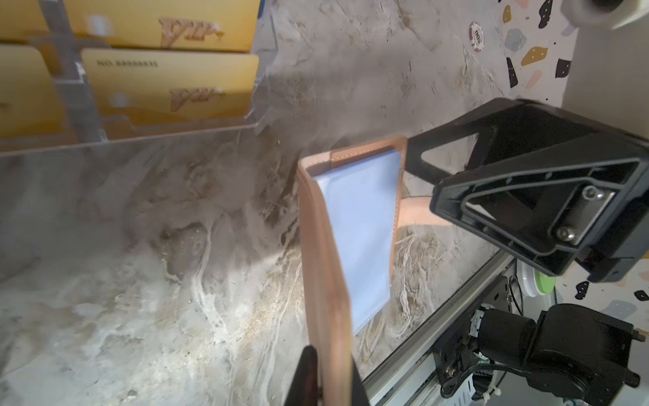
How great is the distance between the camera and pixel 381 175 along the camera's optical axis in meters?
0.143

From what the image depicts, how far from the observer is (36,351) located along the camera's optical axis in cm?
14.5

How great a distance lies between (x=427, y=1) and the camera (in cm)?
35.4

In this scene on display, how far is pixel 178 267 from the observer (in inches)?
7.26

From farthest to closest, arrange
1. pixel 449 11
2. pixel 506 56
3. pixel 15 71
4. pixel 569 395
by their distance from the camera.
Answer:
pixel 506 56 > pixel 449 11 > pixel 569 395 > pixel 15 71

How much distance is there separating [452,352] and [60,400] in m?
0.377

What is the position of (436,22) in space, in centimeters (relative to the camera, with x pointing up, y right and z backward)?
(22.1, 14.7, -36.5)

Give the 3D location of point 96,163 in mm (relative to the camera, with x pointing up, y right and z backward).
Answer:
(21, -134, -162)

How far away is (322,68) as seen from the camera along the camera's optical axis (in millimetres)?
256

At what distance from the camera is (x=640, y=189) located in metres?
0.121

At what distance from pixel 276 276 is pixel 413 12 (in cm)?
33.0

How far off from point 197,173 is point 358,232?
0.124 meters

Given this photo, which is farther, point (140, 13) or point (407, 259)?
point (407, 259)

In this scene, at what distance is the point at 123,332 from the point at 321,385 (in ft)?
0.504

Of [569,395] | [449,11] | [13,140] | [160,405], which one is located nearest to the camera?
[13,140]

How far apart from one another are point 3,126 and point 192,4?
10.3 centimetres

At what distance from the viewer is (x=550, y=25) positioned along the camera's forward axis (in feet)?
1.597

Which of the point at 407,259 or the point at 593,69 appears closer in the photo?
the point at 593,69

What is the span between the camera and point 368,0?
11.57 inches

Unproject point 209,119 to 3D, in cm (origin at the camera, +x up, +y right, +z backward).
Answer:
(5.3, -7.8, -18.8)

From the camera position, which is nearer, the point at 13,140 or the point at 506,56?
the point at 13,140

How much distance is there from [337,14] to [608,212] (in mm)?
254

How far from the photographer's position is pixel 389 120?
307 mm
